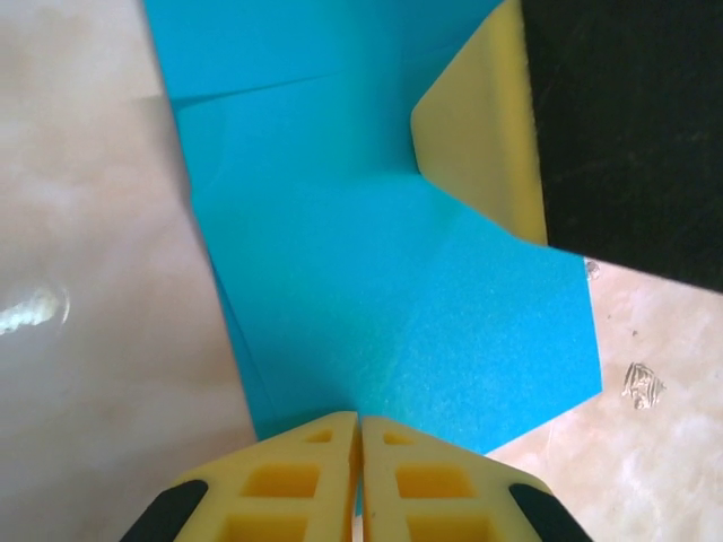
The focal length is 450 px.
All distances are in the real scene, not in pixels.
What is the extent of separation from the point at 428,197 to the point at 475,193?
0.094 feet

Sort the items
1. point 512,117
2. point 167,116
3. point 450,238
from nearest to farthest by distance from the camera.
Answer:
point 512,117 → point 167,116 → point 450,238

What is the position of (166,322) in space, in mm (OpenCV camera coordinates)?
(-33, 8, 79)

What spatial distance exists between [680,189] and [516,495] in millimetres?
44

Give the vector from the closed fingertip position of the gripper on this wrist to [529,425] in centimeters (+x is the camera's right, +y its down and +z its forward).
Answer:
(4.5, 0.5, 2.2)

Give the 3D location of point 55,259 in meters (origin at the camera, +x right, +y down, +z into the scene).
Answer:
(-0.048, -0.003, 0.071)

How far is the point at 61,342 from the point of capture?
0.07 metres

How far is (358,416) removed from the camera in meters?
0.10

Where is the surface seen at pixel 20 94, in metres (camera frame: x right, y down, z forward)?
(-0.052, -0.028, 0.069)

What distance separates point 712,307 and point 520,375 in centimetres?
8.7

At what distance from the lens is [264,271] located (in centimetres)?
8.6

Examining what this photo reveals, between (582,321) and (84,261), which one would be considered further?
(582,321)

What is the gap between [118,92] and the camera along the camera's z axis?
0.07 meters

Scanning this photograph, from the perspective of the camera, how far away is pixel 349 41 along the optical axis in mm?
91

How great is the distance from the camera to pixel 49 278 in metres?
0.07

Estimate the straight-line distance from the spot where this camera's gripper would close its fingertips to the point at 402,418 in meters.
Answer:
0.01

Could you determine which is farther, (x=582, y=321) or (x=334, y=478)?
(x=582, y=321)

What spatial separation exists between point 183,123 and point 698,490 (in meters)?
0.19

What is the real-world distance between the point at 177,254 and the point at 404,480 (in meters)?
0.06

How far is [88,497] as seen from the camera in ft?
0.25

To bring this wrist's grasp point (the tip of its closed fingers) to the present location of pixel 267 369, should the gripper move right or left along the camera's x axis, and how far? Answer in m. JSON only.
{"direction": "left", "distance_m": 0.018}

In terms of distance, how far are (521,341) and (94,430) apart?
96 millimetres

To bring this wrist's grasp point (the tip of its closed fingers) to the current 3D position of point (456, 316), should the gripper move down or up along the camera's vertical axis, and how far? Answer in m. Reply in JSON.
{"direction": "up", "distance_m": 0.024}

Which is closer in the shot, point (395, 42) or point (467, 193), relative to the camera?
point (467, 193)

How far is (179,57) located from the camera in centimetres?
7.8

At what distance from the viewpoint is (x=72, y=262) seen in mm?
72

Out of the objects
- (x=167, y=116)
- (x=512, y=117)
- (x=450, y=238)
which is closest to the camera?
(x=512, y=117)
